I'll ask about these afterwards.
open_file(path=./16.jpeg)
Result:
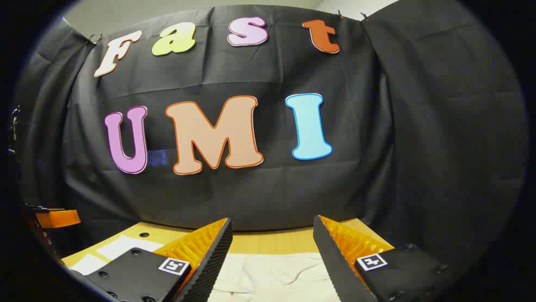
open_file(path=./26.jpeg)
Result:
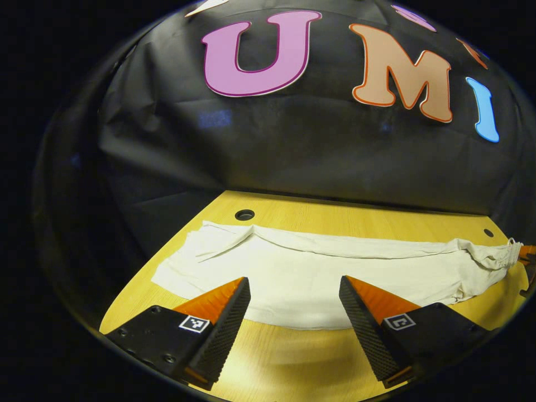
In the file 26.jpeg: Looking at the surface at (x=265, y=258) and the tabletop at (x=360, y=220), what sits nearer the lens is the surface at (x=265, y=258).
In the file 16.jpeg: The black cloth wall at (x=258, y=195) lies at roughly 644 millimeters from the camera.
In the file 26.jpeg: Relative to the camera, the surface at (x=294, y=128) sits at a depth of 395 millimeters.
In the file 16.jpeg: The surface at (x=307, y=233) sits 615 millimeters from the camera.
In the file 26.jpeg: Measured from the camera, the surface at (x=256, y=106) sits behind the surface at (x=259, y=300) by 123 millimeters.
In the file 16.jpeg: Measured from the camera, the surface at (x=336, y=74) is 696 millimeters away.
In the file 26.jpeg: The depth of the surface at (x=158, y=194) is 553 millimeters.
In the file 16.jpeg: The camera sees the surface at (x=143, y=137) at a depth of 578 millimeters.
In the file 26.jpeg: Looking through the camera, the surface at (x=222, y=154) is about 509 millimeters away.
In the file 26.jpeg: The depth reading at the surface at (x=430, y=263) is 247 millimeters.
